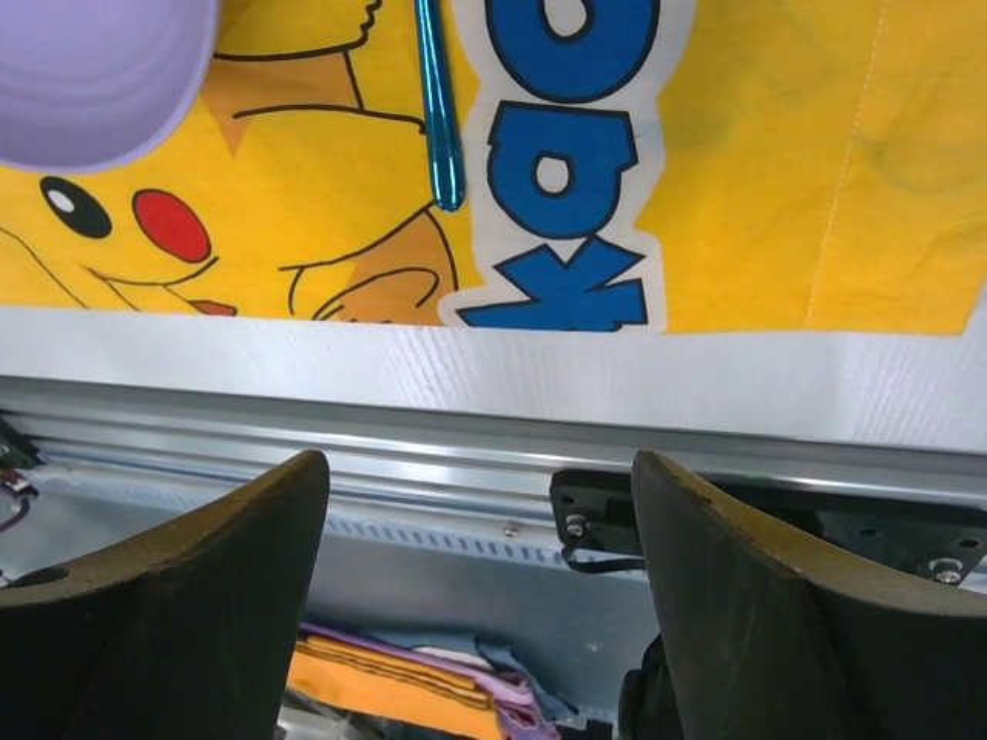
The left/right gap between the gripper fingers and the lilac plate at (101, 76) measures 120 mm left.
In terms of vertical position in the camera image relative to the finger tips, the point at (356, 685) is further down.
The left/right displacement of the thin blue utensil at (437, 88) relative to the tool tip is 12 mm left.
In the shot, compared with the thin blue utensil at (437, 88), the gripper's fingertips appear lower.
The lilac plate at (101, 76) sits 188 mm from the camera.
